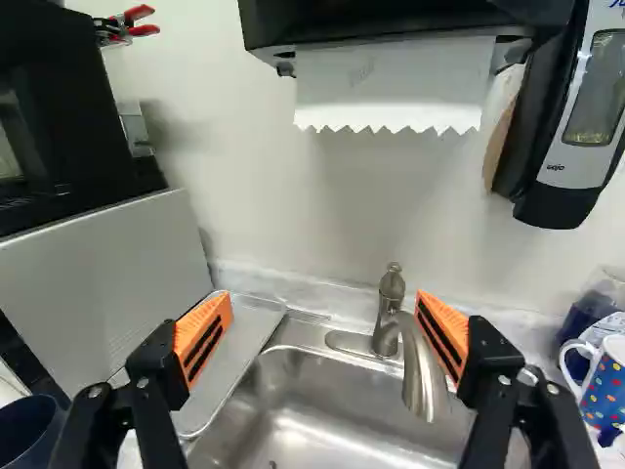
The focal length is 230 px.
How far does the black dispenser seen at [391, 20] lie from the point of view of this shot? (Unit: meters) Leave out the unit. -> 0.200
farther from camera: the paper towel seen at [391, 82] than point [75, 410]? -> Yep
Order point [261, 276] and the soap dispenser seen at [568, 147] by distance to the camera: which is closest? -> soap dispenser seen at [568, 147]
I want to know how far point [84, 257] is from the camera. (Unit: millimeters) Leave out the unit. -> 369
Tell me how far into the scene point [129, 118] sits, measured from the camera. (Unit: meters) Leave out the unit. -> 0.445
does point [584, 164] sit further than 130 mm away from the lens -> Yep
